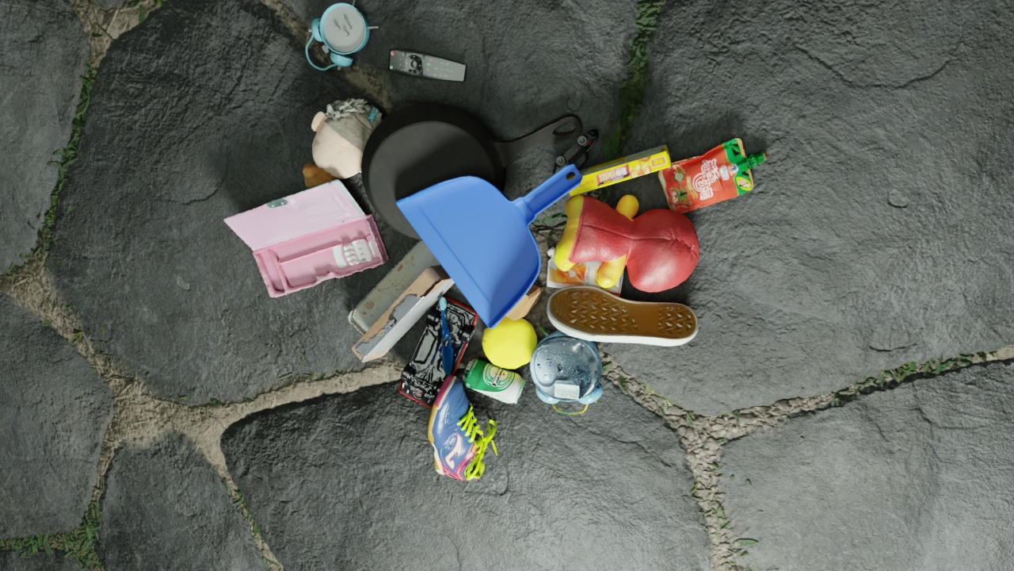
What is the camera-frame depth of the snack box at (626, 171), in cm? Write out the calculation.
Edge pixels: (569, 192), (671, 161)
True size across the line of sight ≈ 15.8 cm
Size in the image = √((671 − 569)² + (192 − 161)²) = 107 px
Focal length ≈ 730 px
Distance = focal length × true size / size in the image = 730 × 15.8 / 107 = 107.8 cm
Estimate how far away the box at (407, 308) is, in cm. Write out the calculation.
Edge pixels: (438, 261), (352, 349)
True size across the line of sight ≈ 20.5 cm
Size in the image = √((438 − 352)² + (349 − 261)²) = 123 px
Distance = focal length × true size / size in the image = 730 × 20.5 / 123 = 121.7 cm
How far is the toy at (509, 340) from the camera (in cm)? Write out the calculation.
Edge pixels: (481, 342), (537, 342)
True size across the line of sight ≈ 9.4 cm
Size in the image = 537 − 481 = 56 px
Distance = focal length × true size / size in the image = 730 × 9.4 / 56 = 122.5 cm
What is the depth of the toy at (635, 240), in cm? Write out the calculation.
Edge pixels: (564, 228), (698, 261)
True size across the line of sight ≈ 20.7 cm
Size in the image = √((698 − 564)² + (261 − 228)²) = 138 px
Distance = focal length × true size / size in the image = 730 × 20.7 / 138 = 109.5 cm
